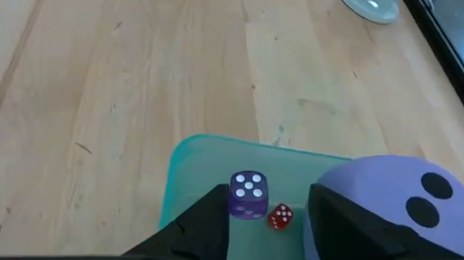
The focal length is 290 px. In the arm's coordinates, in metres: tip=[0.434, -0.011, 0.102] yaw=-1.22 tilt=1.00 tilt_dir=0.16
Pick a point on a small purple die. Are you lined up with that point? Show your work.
Small purple die: at (248, 194)
Where the gripper would land, going straight down: (268, 194)
Offset right in the image ≈ -0.010 m
Offset up in the image ≈ -0.004 m
Image right, in the arm's axes = (cos(yaw), sin(yaw)) = (cos(-1.22), sin(-1.22)) = (0.344, -0.939)
Image up, in the arm's axes = (-sin(yaw), cos(yaw)) = (0.939, 0.344)
Move = offset right · image right + offset up · image up = -0.010 · (0.344, -0.939) + (-0.004) · (0.939, 0.344) = (-0.007, 0.008) m
Target = tip + move = (0.434, -0.011) + (-0.007, 0.008) = (0.427, -0.003) m
Length of the move = √((-0.007)² + 0.008²) = 0.011 m
Lined up (within 0.02 m)? 0.011 < 0.02, so yes
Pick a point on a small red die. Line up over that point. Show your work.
Small red die: at (279, 216)
Where the gripper would land, going straight down: (268, 194)
Offset right in the image ≈ 0.041 m
Offset up in the image ≈ 0.027 m, ignoring height (the point only appears below the landing spot because of the viewpoint)
Image right, in the arm's axes = (cos(yaw), sin(yaw)) = (cos(-1.22), sin(-1.22)) = (0.344, -0.939)
Image up, in the arm's axes = (-sin(yaw), cos(yaw)) = (0.939, 0.344)
Move = offset right · image right + offset up · image up = 0.041 · (0.344, -0.939) + 0.027 · (0.939, 0.344) = (0.039, -0.029) m
Target = tip + move = (0.434, -0.011) + (0.039, -0.029) = (0.473, -0.040) m
Length of the move = √(0.039² + (-0.029)²) = 0.049 m
Already lined up (within 0.02 m)? 0.049 ≥ 0.02, so no
